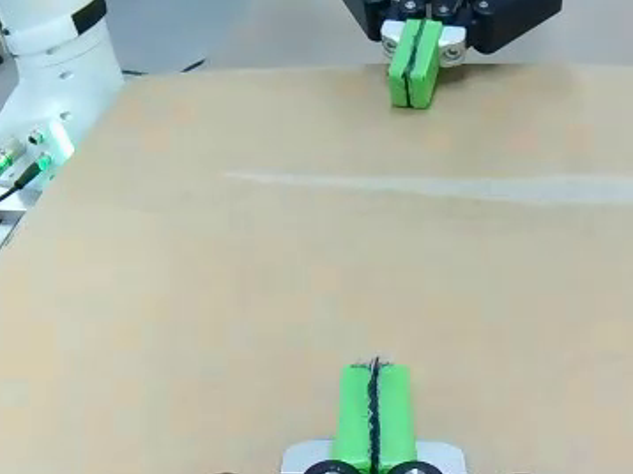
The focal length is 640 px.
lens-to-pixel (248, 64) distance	571 mm
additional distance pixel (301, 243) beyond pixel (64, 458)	57 mm
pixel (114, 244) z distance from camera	236 mm
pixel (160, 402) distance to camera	179 mm
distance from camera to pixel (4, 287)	225 mm
